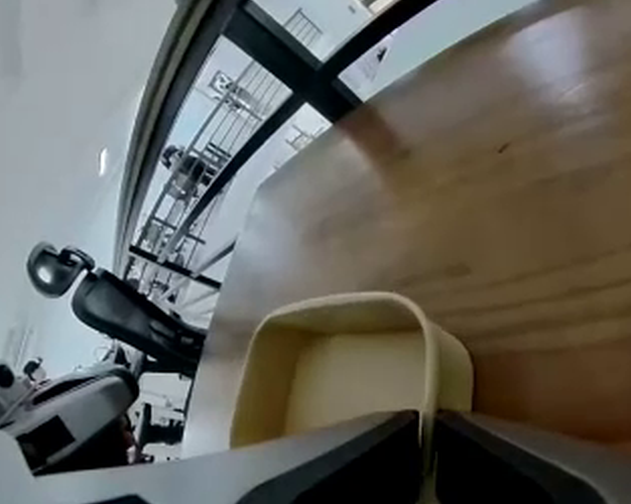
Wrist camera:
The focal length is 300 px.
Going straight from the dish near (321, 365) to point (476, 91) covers two hundred thirty-nine millimetres.
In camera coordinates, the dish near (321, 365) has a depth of one hundred ninety-five millimetres.
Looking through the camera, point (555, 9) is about one hundred seventy-one millimetres away.
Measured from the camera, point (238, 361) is three hundred forty-four millimetres away.
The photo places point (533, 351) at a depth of one hundred one millimetres.
